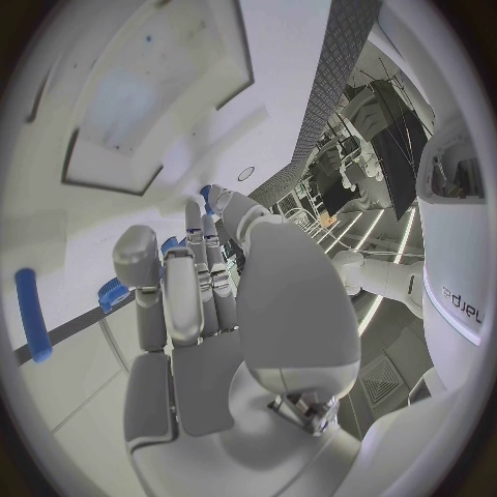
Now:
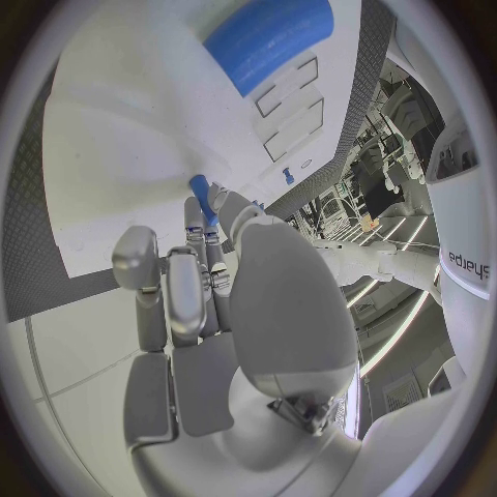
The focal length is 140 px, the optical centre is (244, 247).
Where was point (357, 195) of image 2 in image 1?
[315, 194]
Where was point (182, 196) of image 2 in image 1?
[37, 280]
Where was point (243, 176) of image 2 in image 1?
[121, 221]
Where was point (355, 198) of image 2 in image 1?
[313, 197]
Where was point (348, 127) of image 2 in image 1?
[315, 117]
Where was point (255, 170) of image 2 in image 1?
[138, 206]
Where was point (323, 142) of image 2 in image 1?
[275, 137]
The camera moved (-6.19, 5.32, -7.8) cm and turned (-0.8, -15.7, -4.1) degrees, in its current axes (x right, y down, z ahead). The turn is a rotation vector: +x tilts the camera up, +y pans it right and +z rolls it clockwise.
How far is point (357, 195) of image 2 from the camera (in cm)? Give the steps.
Match in image 1: (315, 194)
Lens distortion: too large to triangulate
Depth by eye ≈ 234.0 cm
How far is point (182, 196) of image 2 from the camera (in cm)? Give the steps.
Match in image 1: (37, 280)
Lens distortion: too large to triangulate
Depth by eye ≈ 14.2 cm
